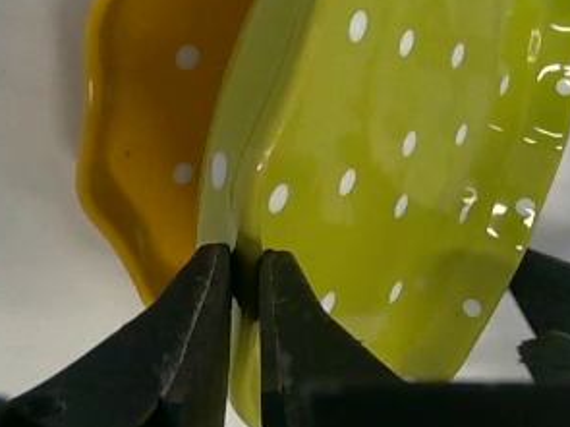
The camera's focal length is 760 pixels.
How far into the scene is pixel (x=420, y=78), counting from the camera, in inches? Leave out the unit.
8.6
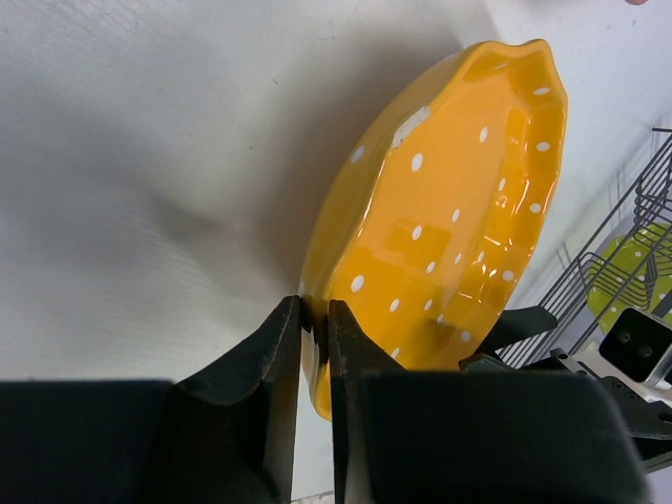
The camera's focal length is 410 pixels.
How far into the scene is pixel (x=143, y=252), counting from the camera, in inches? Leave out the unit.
6.1
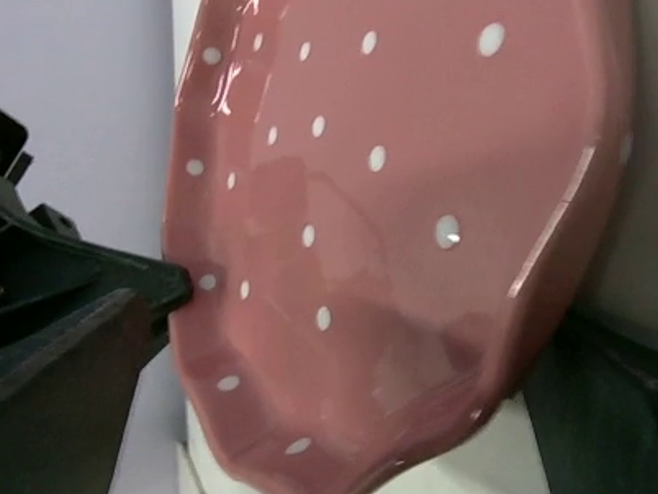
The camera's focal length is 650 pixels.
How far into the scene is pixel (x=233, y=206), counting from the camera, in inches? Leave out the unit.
9.5
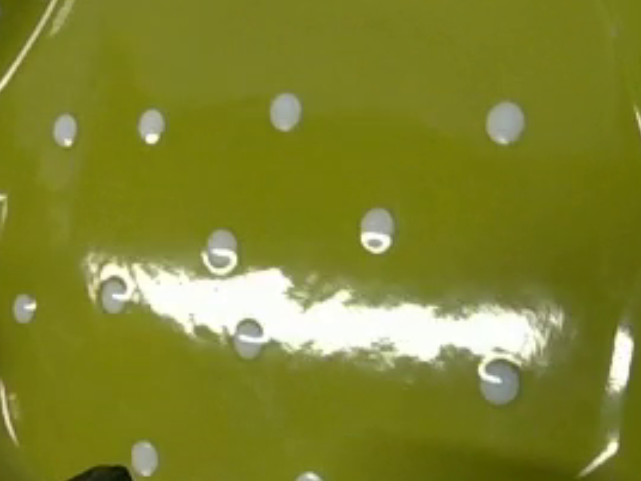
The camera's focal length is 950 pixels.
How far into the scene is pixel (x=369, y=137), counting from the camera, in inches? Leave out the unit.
7.4
